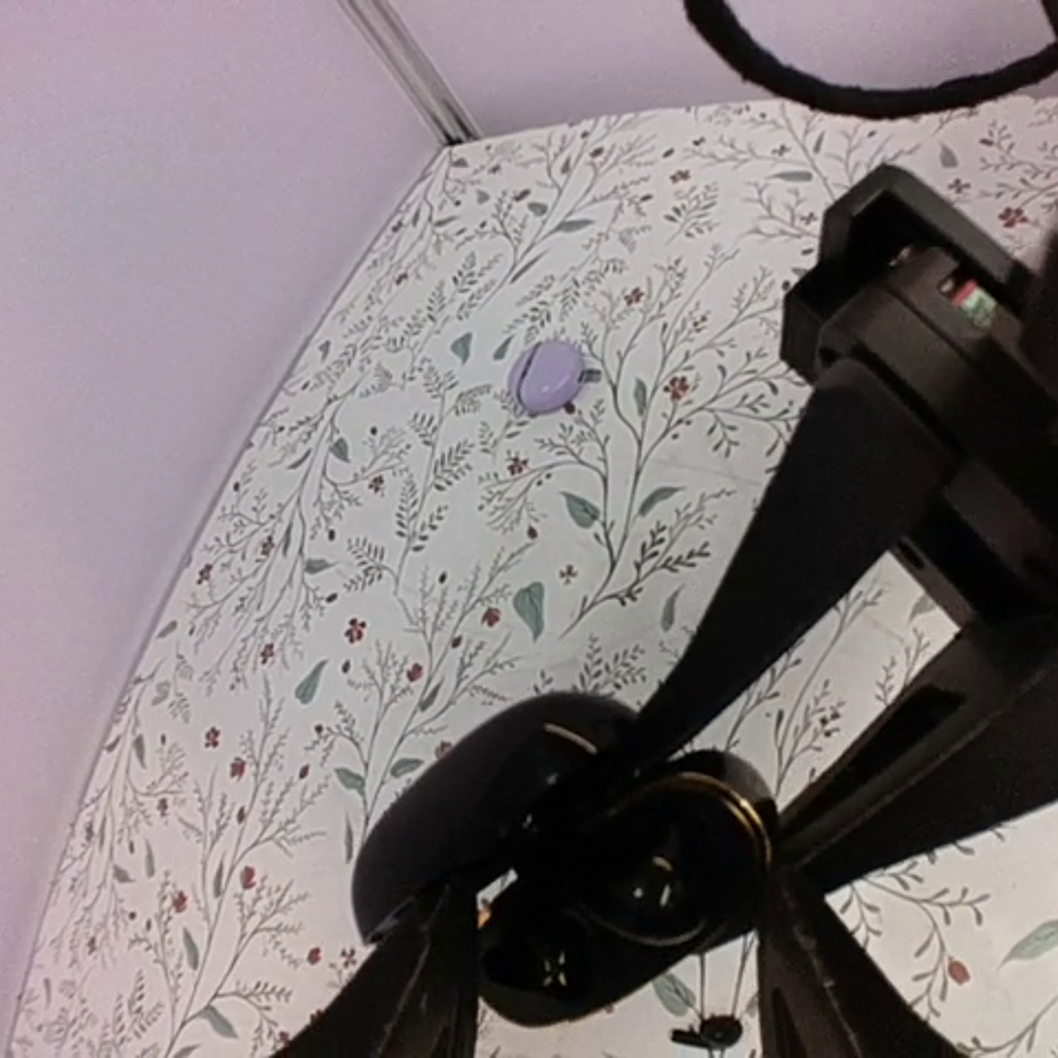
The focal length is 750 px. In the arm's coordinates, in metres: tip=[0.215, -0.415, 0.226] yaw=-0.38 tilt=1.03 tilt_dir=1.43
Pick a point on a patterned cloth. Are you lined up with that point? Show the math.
Patterned cloth: pixel (424, 556)
Spot straight below the gripper: (617, 900)
Error right in the picture ≈ -0.214 m
Error up in the picture ≈ 0.207 m
Picture right, in the arm's axes = (cos(yaw), sin(yaw)) = (cos(-0.38), sin(-0.38)) = (0.929, -0.371)
Picture up, in the arm's axes = (-sin(yaw), cos(yaw)) = (0.371, 0.929)
Move = error right × picture right + error up × picture up = -0.214 × (0.929, -0.371) + 0.207 × (0.371, 0.929) = (-0.122, 0.272) m
New position = tip + move = (0.215, -0.415) + (-0.122, 0.272) = (0.093, -0.143) m
Length of the move = √((-0.122)² + 0.272²) = 0.298 m
Lined up (within 0.02 m)? 0.298 ≥ 0.02, so no
